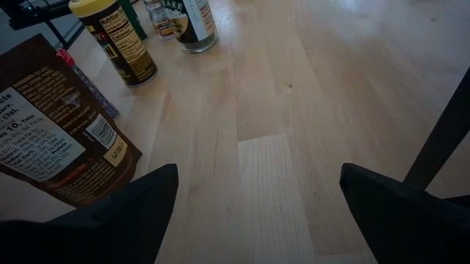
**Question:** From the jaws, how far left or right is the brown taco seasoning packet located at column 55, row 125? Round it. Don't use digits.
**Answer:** left by thirteen centimetres

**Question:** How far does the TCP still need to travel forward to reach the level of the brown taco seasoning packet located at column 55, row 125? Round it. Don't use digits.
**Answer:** six centimetres

